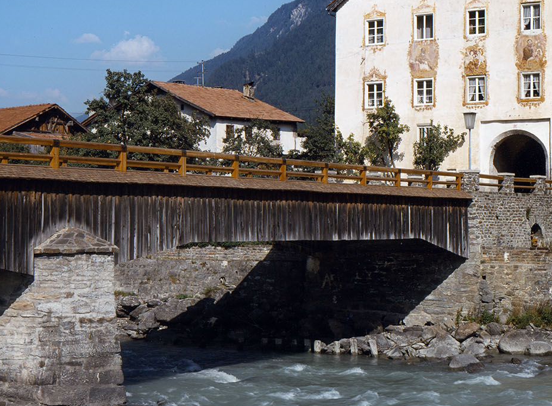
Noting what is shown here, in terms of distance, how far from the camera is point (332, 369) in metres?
25.3

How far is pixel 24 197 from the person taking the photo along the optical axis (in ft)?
55.2

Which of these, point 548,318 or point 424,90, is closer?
point 548,318

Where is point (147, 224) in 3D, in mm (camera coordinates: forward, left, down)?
(19301, 2911, 485)

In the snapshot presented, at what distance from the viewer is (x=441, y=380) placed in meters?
23.9

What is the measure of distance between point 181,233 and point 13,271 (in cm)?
456

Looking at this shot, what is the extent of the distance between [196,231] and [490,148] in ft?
75.0

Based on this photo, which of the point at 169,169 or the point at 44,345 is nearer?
the point at 44,345

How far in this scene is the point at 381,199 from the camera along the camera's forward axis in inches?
1024

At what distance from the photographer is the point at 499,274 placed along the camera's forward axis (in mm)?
29998

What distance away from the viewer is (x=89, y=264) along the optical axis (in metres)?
17.1

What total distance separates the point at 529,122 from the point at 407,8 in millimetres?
7719

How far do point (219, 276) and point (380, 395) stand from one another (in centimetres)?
1450

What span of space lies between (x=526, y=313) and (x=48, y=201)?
1812 cm

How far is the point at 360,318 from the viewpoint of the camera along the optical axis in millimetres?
31080

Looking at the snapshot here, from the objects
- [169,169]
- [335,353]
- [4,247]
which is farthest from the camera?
[335,353]

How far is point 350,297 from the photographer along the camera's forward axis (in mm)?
31596

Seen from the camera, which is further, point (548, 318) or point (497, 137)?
point (497, 137)

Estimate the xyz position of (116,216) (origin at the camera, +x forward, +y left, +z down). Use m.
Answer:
(18.58, 3.47, 0.29)

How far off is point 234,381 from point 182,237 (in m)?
5.06

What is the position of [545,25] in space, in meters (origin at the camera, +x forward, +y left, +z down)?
(38.06, -11.64, -7.68)

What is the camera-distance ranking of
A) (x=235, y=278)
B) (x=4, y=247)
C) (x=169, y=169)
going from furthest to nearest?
(x=235, y=278) > (x=169, y=169) > (x=4, y=247)

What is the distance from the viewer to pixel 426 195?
27.6 meters
